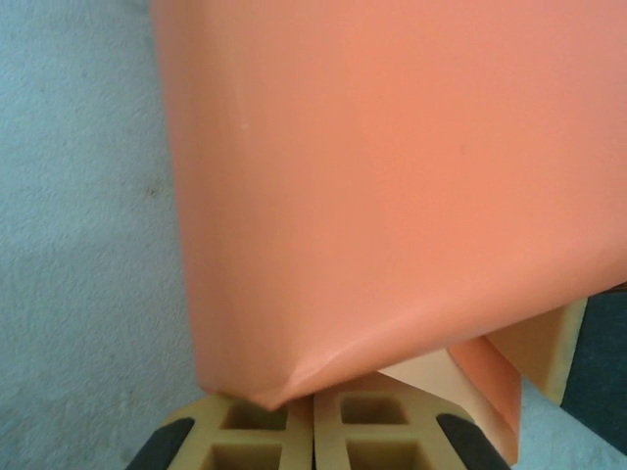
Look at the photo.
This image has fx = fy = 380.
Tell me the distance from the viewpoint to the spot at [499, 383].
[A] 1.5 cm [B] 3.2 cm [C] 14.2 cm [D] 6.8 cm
C
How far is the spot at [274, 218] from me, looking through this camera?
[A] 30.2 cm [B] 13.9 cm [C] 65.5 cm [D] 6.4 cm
D
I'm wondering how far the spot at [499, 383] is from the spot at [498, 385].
0.1 cm
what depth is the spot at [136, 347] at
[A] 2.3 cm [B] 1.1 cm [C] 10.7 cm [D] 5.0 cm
C
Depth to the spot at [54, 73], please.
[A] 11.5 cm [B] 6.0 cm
A
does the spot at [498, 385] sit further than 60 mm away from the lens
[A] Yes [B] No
A
